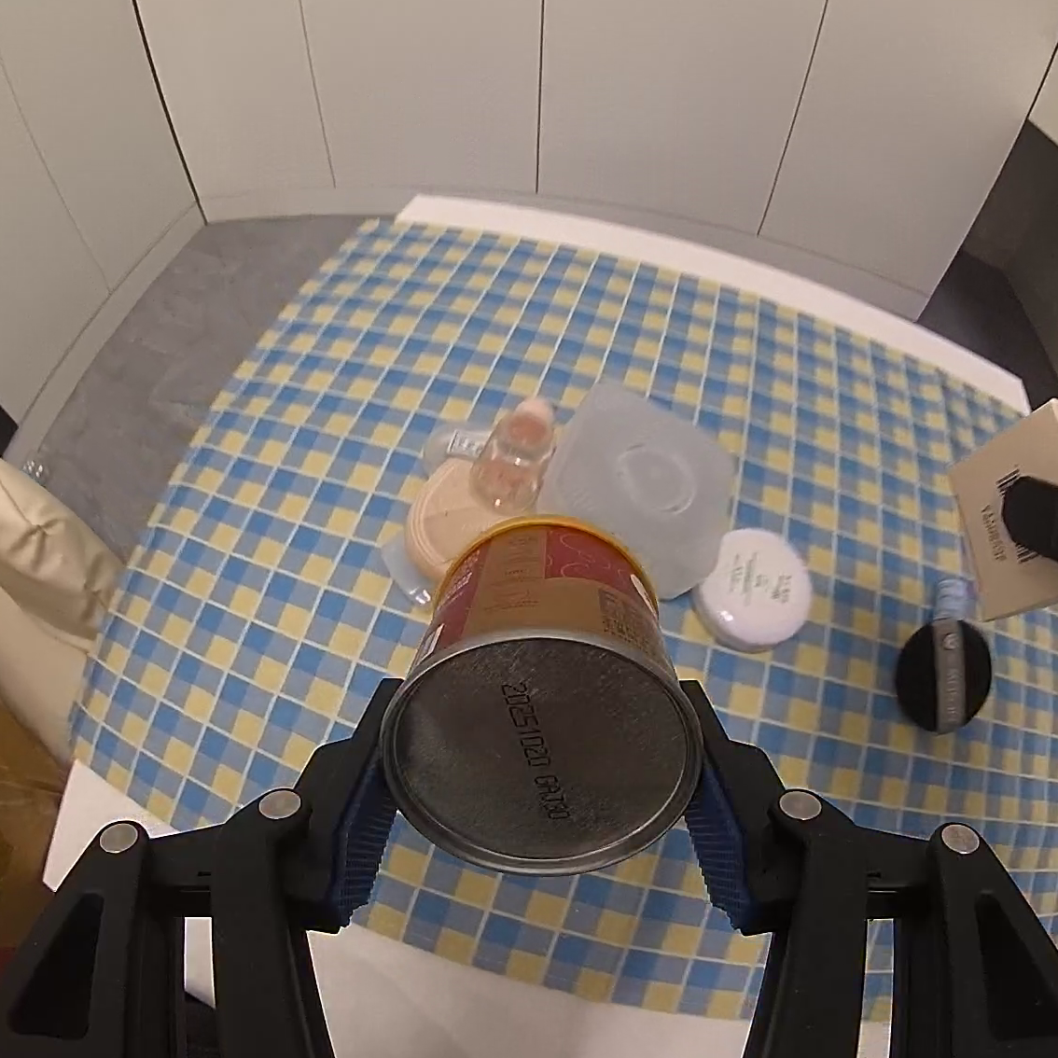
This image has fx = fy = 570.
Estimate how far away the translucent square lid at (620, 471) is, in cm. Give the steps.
Real size ≈ 8.6 cm
Endpoints: (558, 428), (720, 541)
Size in pixels = √((720 - 558)² + (541 - 428)²) = 198 px
Depth = focal length · real size / size in pixels = 570 · 8.6 / 198 = 24.8 cm
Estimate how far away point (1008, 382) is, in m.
0.344
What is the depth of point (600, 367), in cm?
31.9
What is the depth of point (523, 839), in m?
0.097
